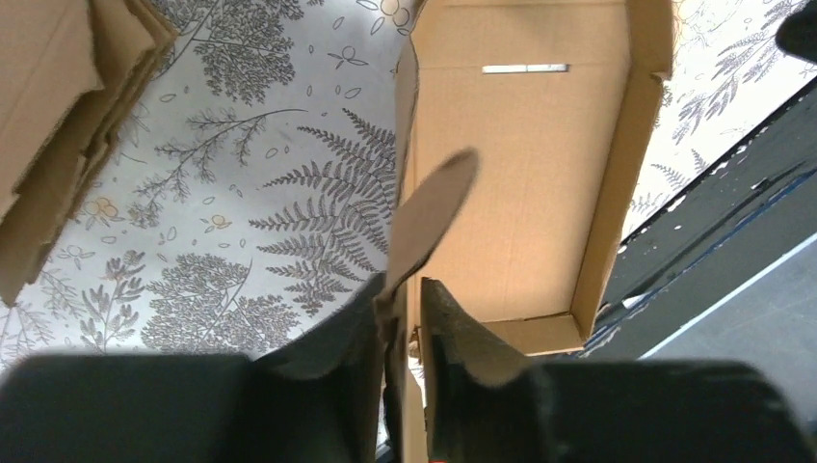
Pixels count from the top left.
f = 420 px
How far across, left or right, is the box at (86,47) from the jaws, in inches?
From here, 4 in to the left.

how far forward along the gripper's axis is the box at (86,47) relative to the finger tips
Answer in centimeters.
The box at (86,47): 6 cm.

